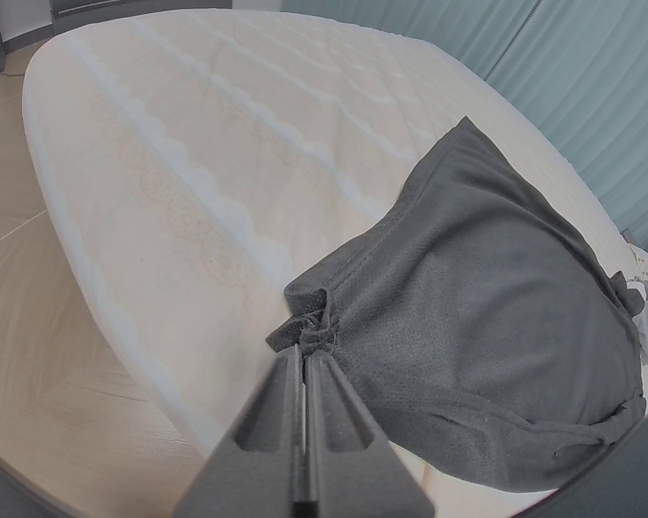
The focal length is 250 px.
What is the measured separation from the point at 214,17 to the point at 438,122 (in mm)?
352

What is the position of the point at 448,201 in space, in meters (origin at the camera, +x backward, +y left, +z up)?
(-0.167, -0.090, 0.039)

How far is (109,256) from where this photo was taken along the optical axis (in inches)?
3.78

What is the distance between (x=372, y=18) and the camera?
1.207m

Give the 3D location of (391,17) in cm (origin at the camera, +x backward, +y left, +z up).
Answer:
(-114.0, -47.1, 152.0)

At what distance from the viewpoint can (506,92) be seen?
3.428 feet

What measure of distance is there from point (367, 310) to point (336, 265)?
0.089 ft

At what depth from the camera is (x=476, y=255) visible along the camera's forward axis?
15.8 centimetres

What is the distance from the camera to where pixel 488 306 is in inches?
5.62

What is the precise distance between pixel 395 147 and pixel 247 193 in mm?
147

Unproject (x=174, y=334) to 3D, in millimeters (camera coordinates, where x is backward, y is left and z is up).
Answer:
(-95, 63, -34)

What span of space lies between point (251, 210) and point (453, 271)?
0.124 meters

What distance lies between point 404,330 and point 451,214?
8.9 cm

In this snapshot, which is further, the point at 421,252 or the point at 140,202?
the point at 421,252

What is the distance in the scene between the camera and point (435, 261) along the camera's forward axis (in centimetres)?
14.5

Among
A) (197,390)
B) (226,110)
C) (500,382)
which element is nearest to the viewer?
(197,390)

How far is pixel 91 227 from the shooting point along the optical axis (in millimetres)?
97

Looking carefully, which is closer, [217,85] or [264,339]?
[264,339]

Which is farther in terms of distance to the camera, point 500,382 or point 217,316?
point 500,382

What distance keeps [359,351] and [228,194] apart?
102mm

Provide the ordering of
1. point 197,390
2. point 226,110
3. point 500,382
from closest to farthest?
point 197,390 → point 500,382 → point 226,110

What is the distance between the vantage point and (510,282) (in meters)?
0.159

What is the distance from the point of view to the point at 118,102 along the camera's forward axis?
122mm
